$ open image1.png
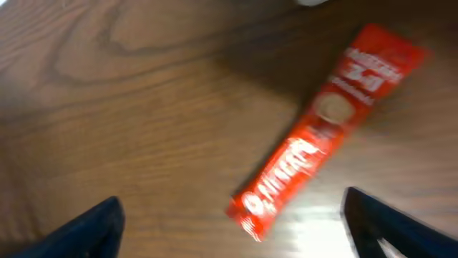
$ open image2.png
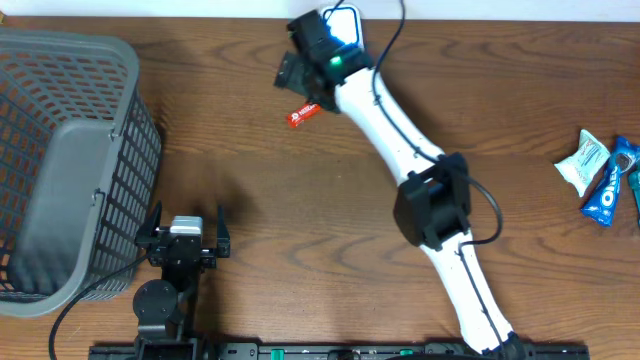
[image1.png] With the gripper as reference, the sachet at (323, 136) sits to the right.
